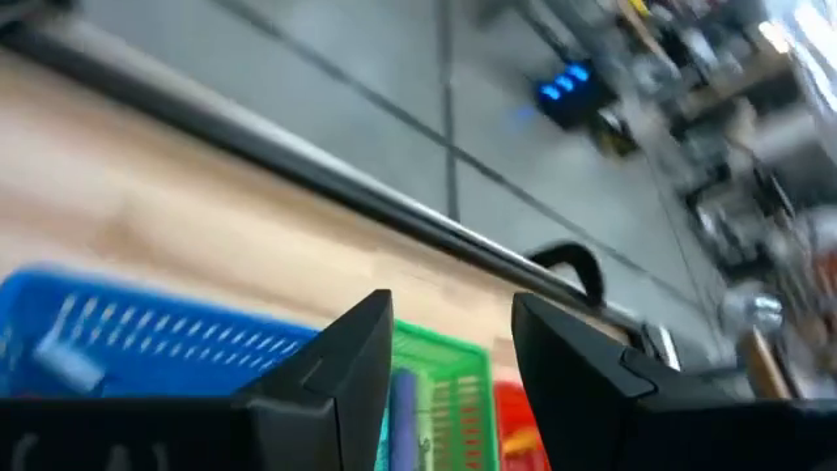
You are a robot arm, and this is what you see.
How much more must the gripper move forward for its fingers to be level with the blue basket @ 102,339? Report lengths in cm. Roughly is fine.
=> 7 centimeters from the fingertips.
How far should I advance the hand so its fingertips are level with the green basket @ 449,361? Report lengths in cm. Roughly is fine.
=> Around 17 centimeters forward.
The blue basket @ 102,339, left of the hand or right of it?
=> It's left for the blue basket @ 102,339.
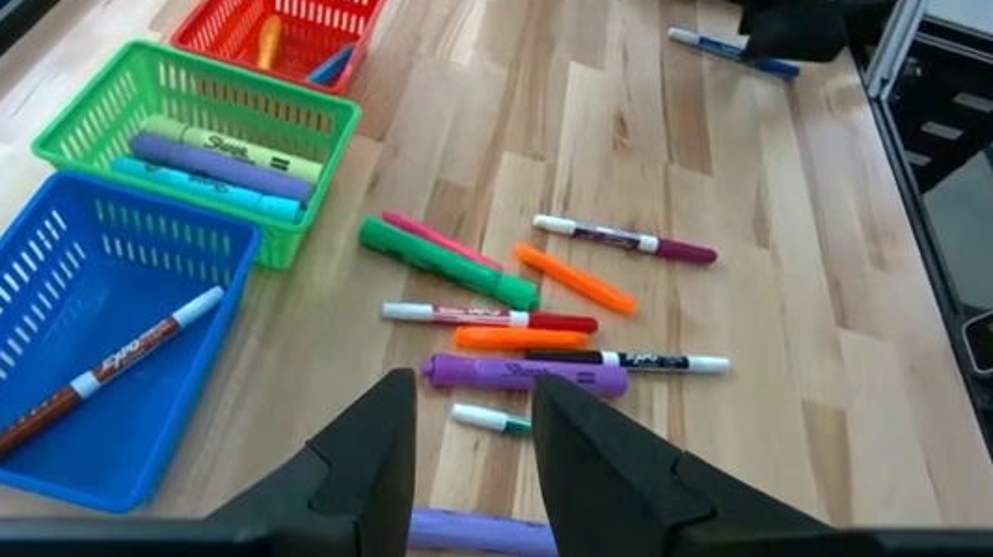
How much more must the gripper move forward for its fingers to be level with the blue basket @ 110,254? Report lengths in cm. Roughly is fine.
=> 24 centimeters from the fingertips.
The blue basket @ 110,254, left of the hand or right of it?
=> It's left for the blue basket @ 110,254.
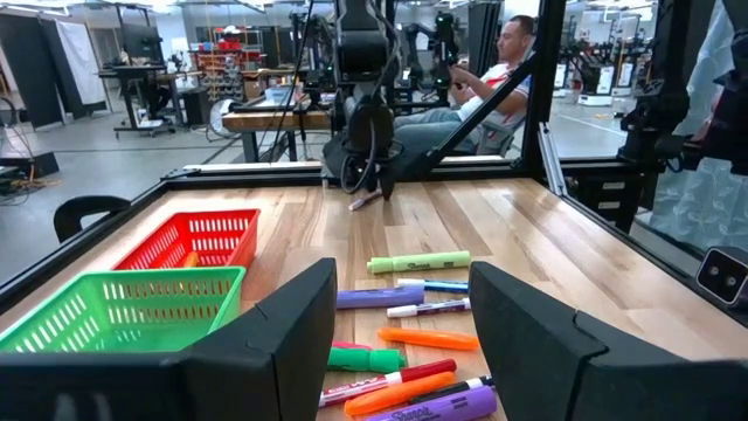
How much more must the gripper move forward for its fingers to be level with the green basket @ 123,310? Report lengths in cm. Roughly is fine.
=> 21 centimeters from the fingertips.
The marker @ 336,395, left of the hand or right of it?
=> It's left for the marker @ 336,395.
